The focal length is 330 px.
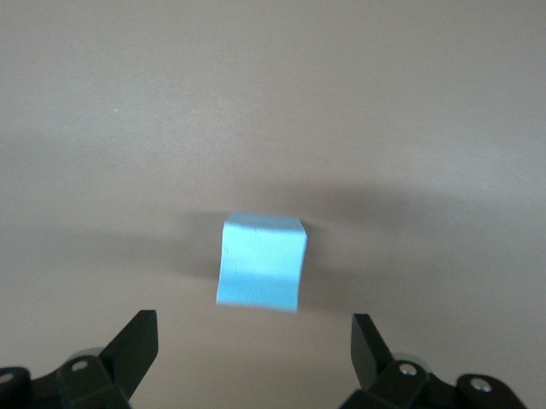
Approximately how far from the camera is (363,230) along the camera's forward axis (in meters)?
0.286

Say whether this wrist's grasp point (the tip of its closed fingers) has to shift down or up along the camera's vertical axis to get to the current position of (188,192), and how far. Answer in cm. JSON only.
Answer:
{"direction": "up", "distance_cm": 7.5}

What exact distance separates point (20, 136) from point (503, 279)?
434 millimetres

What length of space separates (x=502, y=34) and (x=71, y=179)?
1.234 feet

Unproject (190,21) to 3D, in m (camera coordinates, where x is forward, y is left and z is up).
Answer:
(0.262, 0.068, 0.149)

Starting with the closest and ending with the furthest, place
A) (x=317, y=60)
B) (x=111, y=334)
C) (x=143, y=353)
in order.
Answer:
(x=143, y=353), (x=317, y=60), (x=111, y=334)

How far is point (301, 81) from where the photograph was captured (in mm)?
270

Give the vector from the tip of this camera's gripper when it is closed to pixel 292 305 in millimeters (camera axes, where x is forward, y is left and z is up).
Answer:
(72, -22, -7)

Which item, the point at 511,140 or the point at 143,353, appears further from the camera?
the point at 511,140

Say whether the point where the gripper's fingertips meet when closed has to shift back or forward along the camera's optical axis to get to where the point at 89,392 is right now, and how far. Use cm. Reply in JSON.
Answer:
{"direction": "back", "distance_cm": 7.7}

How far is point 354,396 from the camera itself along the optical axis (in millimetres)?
86

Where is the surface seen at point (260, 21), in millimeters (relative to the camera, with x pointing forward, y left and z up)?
(264, 12, 150)

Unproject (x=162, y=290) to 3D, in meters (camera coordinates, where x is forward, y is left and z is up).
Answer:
(0.287, 0.098, -0.071)

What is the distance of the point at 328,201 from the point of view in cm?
28.3

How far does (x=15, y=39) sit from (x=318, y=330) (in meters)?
0.346

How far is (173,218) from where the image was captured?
0.920 ft

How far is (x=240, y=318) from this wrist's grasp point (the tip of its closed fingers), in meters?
0.134

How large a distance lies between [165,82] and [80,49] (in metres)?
0.072

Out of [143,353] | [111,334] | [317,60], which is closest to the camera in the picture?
[143,353]

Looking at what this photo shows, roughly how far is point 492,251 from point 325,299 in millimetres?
155

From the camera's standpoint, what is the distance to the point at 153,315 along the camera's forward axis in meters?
0.146

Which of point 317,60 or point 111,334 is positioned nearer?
point 317,60

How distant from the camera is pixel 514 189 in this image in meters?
0.286

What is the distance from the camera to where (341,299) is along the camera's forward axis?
293 mm

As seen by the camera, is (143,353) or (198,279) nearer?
(143,353)

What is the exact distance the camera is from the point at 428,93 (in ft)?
0.899

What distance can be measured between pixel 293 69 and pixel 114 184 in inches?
6.92
